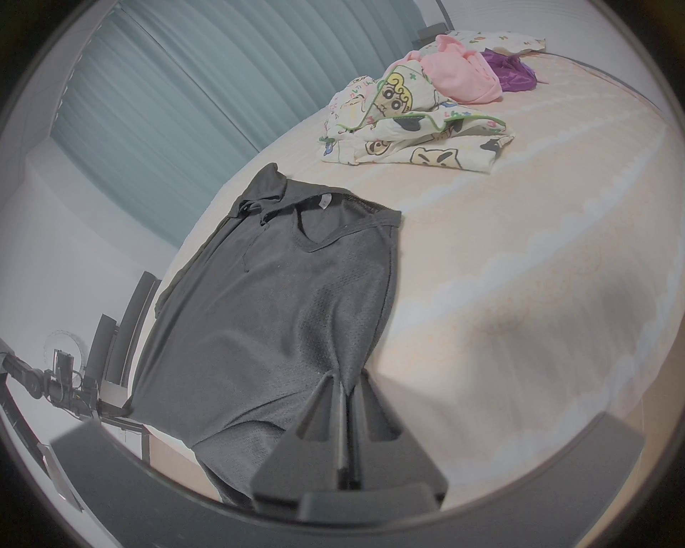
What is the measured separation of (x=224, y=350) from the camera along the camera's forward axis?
0.136m

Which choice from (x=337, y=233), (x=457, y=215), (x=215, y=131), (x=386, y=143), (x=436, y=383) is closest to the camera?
(x=436, y=383)

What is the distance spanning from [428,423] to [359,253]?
9.3cm

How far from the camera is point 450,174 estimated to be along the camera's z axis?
4.85 inches

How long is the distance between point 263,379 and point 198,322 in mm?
153

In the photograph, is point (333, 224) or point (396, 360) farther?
point (333, 224)

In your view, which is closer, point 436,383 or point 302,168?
point 436,383

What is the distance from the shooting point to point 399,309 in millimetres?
92

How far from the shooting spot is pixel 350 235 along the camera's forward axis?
0.406 feet

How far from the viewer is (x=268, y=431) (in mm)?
82

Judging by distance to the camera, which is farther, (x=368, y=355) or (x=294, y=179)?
(x=294, y=179)

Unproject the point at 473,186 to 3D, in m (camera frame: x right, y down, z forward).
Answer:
(0.093, -0.063, 0.107)

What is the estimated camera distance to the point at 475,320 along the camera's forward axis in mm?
71

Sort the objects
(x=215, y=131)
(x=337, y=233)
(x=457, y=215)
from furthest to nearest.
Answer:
(x=215, y=131) > (x=337, y=233) > (x=457, y=215)

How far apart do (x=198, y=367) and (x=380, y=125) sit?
29.5 centimetres

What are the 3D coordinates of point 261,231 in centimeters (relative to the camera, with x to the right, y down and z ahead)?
(-10.1, -5.4, 21.9)

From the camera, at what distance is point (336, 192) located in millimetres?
152

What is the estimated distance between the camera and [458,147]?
0.389 ft

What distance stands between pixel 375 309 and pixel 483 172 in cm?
13.1

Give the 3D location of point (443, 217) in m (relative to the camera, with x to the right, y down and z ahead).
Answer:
(0.066, -0.037, 0.107)

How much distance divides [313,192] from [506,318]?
179 millimetres

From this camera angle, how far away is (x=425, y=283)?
93 millimetres

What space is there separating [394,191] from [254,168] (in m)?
0.758
